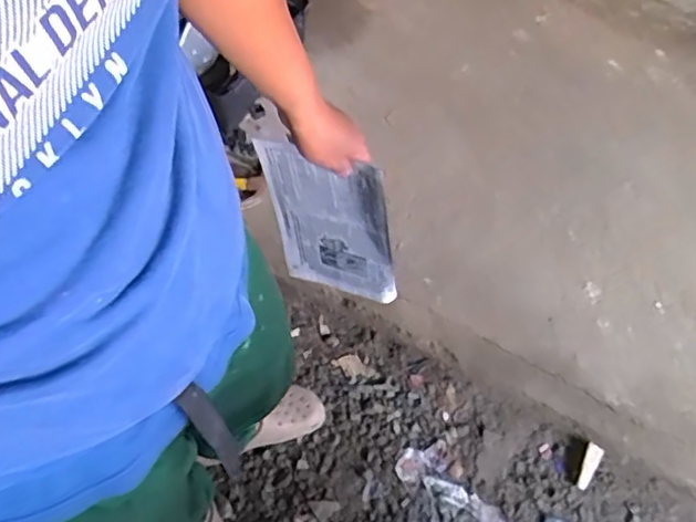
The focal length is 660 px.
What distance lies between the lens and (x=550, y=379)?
54.60 inches

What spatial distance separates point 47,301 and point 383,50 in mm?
1702

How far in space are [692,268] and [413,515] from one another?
0.85 metres

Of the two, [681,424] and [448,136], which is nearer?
[681,424]

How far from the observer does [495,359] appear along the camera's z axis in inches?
54.56

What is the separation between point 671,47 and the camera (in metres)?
1.86

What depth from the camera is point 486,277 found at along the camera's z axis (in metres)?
1.55

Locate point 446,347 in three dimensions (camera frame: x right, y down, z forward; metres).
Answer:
(0.208, 0.184, 1.389)

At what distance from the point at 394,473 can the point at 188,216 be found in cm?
112.4

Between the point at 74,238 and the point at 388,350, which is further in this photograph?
the point at 388,350

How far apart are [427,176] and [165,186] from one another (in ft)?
4.66

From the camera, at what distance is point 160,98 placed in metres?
0.33

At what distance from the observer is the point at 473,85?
1.79 metres

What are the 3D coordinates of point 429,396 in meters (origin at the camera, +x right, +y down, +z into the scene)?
(0.177, 0.292, 1.415)

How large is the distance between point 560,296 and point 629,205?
0.36 meters

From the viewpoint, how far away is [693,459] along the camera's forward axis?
1.27 metres

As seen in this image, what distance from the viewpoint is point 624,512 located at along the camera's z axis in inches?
51.51

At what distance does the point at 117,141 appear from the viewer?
31.0cm

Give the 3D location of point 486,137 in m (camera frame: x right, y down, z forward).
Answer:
(0.361, -0.322, 1.714)

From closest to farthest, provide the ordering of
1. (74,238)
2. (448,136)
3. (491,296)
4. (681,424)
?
(74,238) → (681,424) → (491,296) → (448,136)

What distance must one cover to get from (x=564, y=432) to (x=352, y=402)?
44.6 centimetres

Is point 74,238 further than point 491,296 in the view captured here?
No

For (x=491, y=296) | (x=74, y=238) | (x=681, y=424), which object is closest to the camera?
(x=74, y=238)
